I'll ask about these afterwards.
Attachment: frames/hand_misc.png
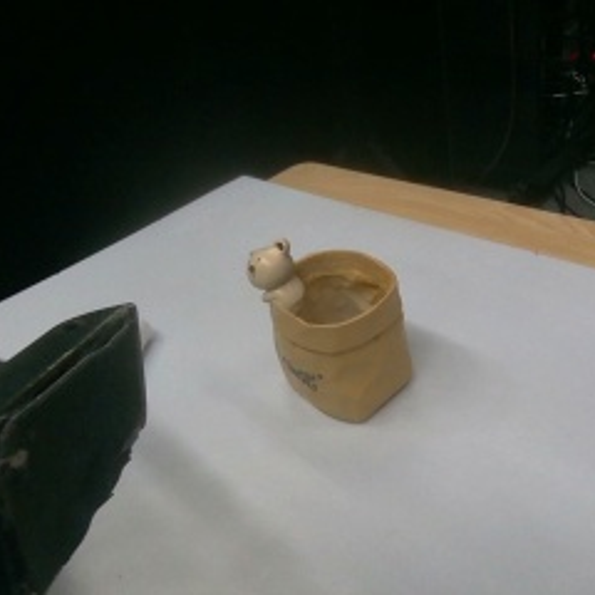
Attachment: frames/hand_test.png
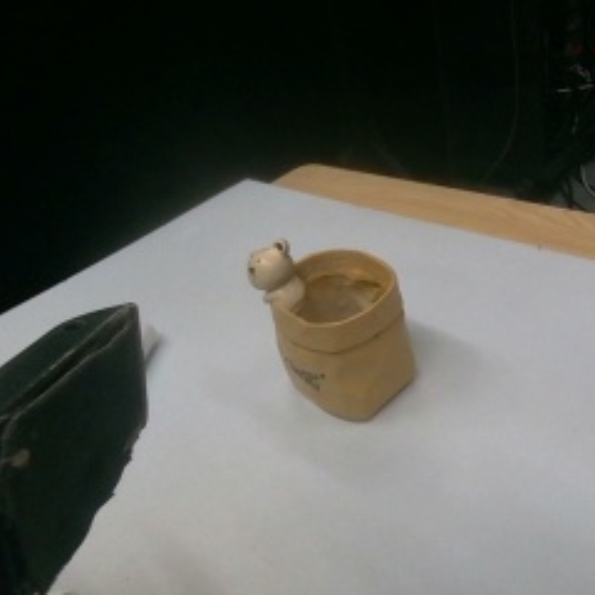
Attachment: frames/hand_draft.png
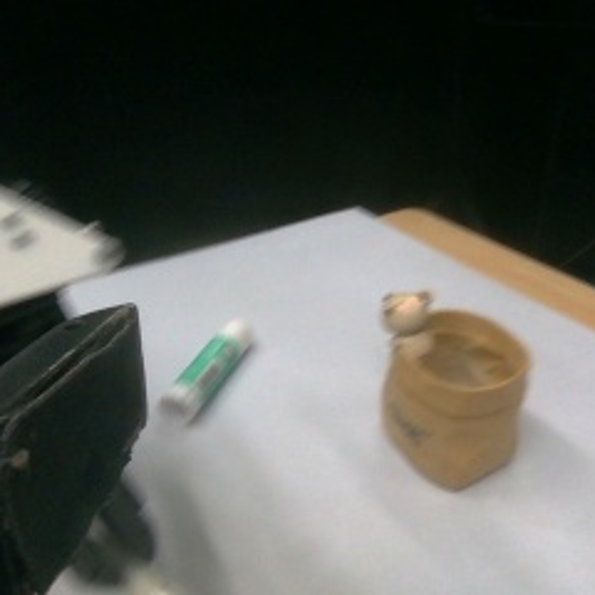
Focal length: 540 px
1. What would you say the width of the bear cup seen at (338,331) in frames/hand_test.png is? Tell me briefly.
Roughly 77 millimeters.
